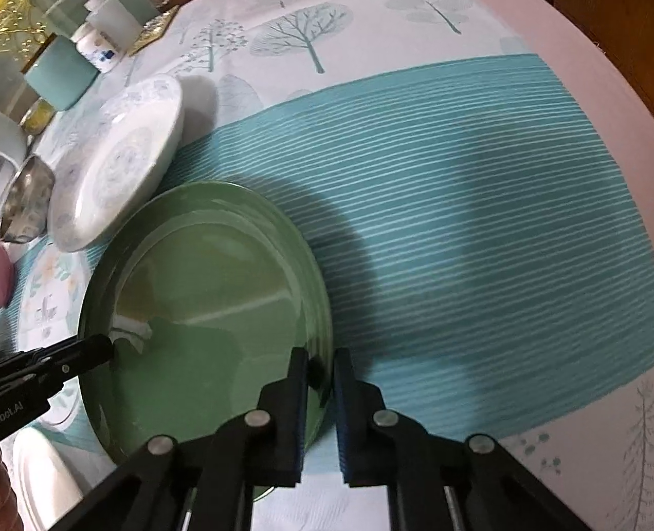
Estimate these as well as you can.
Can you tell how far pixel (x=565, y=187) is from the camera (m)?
It's 0.13 meters away.
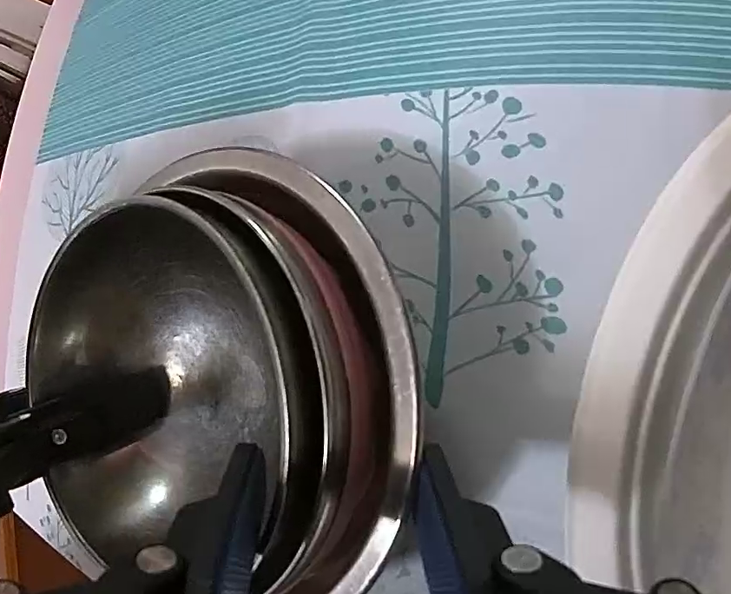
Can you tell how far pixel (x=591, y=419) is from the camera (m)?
It's 0.12 meters away.
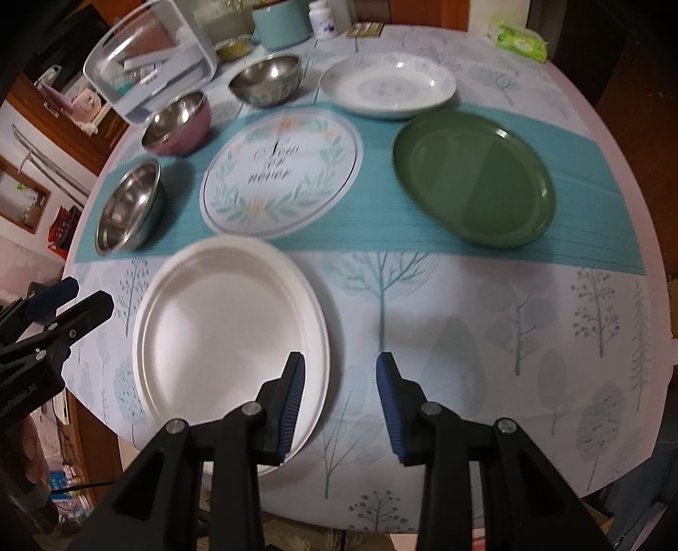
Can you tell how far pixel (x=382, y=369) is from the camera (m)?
It's 0.11 meters away.
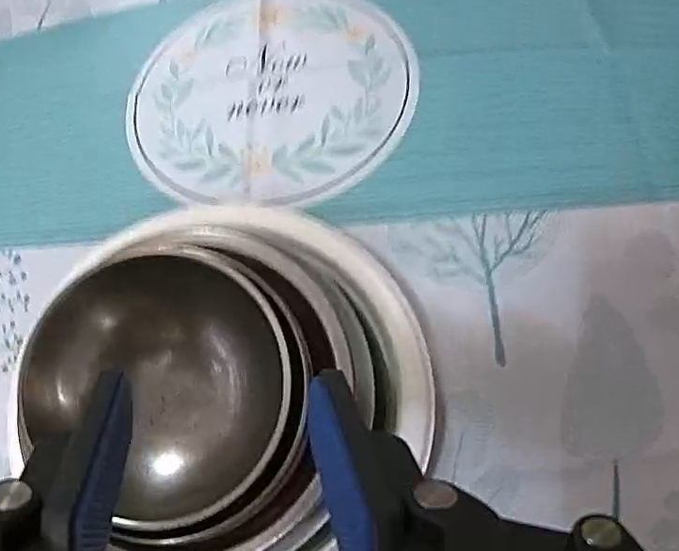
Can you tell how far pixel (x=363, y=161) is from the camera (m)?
It's 0.34 meters away.
